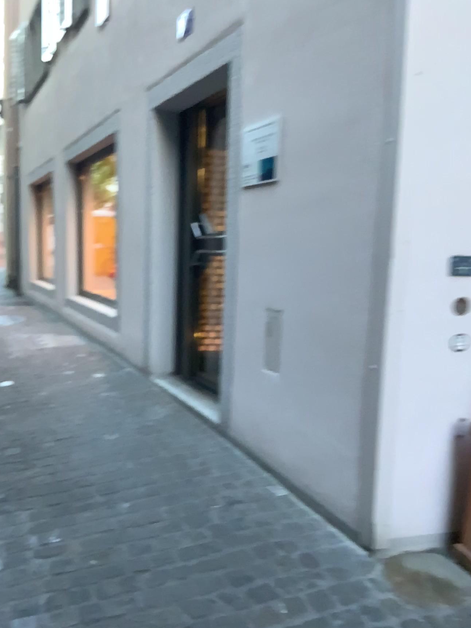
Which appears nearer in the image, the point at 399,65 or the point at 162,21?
the point at 399,65

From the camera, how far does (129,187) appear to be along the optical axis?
4.89 m

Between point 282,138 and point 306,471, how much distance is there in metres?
1.56

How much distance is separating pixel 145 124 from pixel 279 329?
2517 mm

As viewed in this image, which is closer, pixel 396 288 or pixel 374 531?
pixel 396 288

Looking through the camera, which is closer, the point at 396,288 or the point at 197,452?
the point at 396,288

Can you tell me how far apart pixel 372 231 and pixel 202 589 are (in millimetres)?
1423

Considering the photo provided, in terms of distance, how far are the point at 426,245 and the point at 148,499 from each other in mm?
1603

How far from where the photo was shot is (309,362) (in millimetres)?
2634

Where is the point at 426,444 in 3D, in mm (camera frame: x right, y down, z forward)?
(731, 499, 2253)

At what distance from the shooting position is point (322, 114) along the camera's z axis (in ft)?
8.18

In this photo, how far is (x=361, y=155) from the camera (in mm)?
2282

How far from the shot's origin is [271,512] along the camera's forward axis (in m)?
2.53

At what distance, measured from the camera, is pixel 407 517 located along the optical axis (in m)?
2.27

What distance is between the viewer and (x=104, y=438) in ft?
10.9

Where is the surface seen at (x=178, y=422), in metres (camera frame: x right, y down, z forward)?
(-0.36, 0.68, 3.65)

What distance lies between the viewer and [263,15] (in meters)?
2.92

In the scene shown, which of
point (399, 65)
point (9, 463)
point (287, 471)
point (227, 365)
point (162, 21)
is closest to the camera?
point (399, 65)

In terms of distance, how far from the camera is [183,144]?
438 centimetres

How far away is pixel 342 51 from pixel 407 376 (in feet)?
4.31

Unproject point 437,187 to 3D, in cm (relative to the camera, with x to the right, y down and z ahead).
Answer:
(73, -46, 214)

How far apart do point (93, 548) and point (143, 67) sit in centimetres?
370

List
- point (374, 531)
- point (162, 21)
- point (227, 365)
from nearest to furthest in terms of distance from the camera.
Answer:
1. point (374, 531)
2. point (227, 365)
3. point (162, 21)
